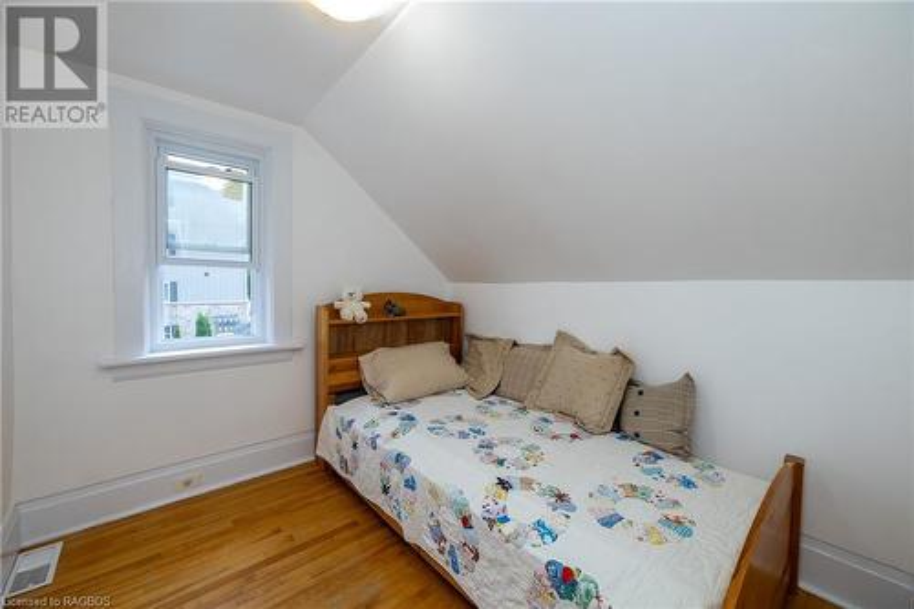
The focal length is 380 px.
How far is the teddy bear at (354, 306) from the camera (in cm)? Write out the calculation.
Edge pixels: (332, 305), (371, 305)
Real size ≈ 25.8 cm
Size in the image = 371 - 332 = 39 px
Depth = focal length * real size / size in the image = 380 * 25.8 / 39 = 251.4 cm
